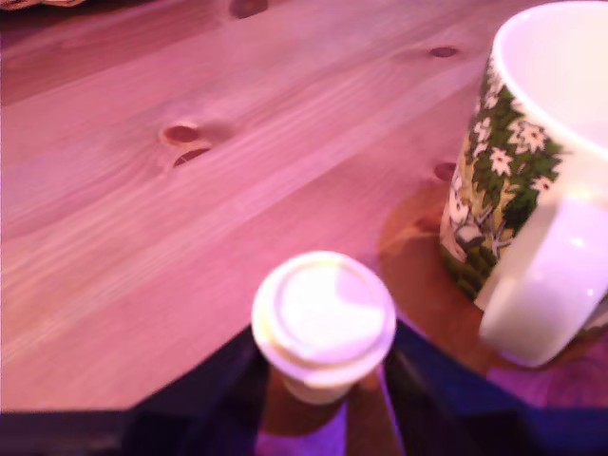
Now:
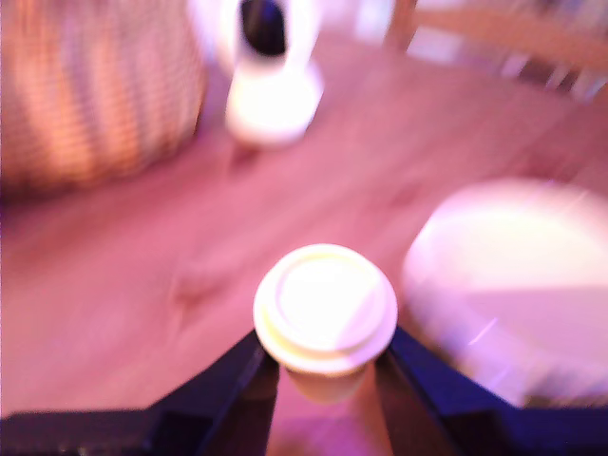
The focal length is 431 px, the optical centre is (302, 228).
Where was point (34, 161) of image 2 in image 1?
out of view
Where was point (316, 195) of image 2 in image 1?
[340, 37]
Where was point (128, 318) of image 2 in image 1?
[110, 151]
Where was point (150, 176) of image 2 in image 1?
[138, 3]
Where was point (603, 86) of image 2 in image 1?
out of view
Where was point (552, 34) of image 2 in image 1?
out of view
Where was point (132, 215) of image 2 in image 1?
[116, 43]
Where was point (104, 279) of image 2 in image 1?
[81, 108]
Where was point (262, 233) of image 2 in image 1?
[273, 73]
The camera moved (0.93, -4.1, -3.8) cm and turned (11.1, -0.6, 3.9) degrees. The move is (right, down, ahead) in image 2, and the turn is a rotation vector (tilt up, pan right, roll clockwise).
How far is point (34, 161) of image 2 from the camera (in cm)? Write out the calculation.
Match in image 1: out of view, so can't triangulate
Depth ~ 29.1 cm
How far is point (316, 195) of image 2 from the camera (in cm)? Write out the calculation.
Match in image 1: (340, 37)
Lens distortion: small
Without the rotation = (340, 37) rotated by (-11.1, 0.6, -3.9) degrees = (332, 128)
Shift in y = 128 - 195 = -67 px
Pixels from centre = 128 - 228 = -100 px
Depth = (focal length * move down - pixels from centre * move ahead) / shift = (431 * (-4.1) - (-100) * (-3.8)) / (-67) = (-1767.1 - 380) / (-67) = -2147.1 / (-67) = 32.0 cm
